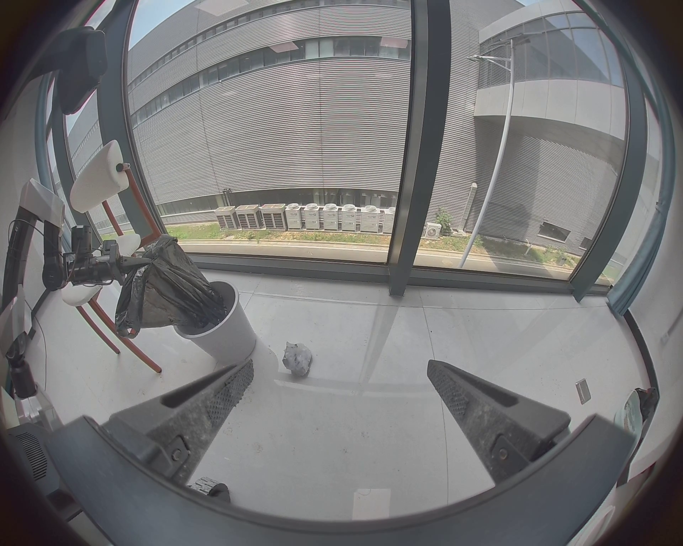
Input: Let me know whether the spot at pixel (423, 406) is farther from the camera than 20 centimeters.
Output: Yes.
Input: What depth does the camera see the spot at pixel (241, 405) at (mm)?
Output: About 380 millimeters.
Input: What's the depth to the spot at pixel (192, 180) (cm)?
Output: About 61.9 centimeters.
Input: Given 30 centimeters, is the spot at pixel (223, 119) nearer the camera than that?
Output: No.
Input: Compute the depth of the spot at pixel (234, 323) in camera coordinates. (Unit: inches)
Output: About 15.6 inches.
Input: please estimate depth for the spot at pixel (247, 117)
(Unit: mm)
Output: About 461 millimeters.
